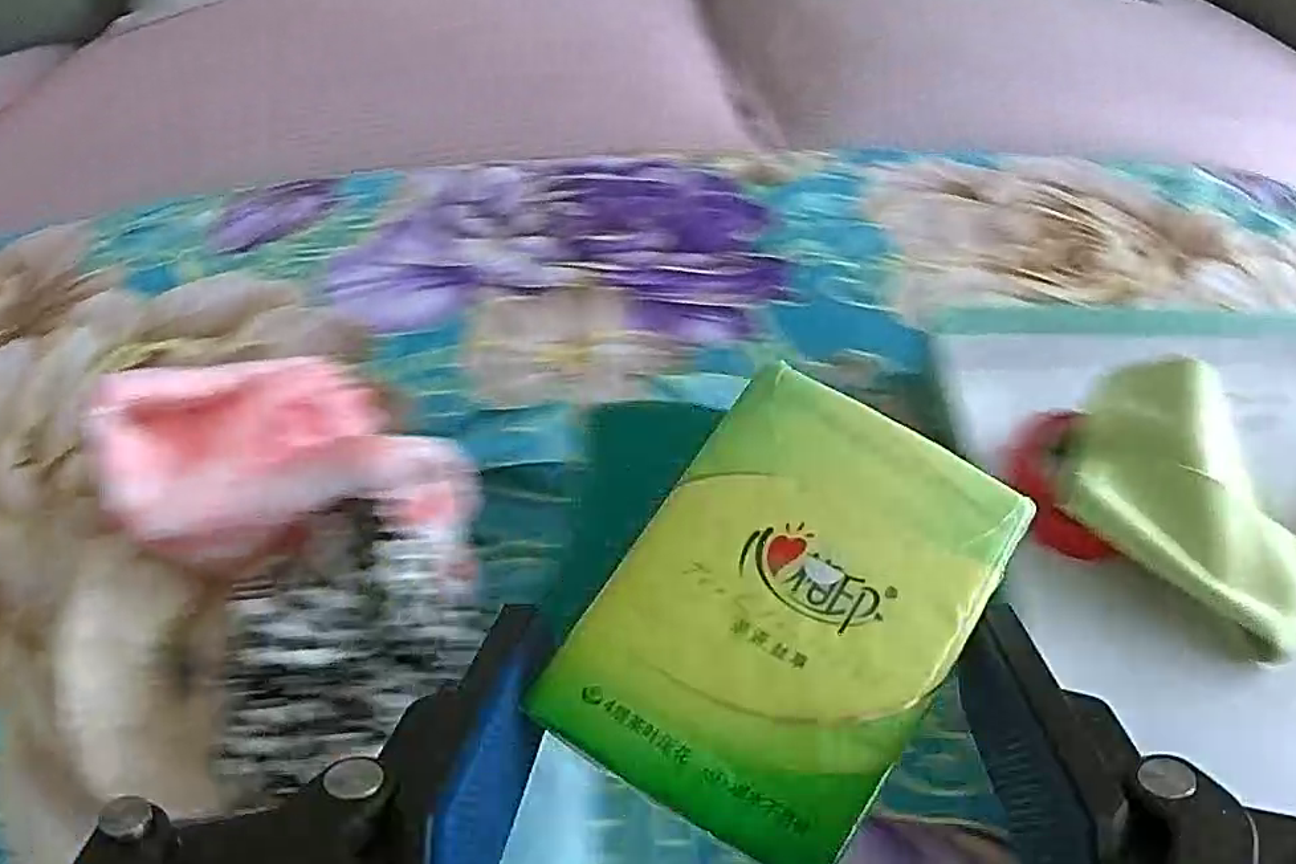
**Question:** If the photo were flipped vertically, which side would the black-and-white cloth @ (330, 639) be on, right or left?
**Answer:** left

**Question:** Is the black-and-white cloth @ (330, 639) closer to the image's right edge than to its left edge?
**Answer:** no

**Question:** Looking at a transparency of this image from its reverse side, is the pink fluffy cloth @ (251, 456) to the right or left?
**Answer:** right

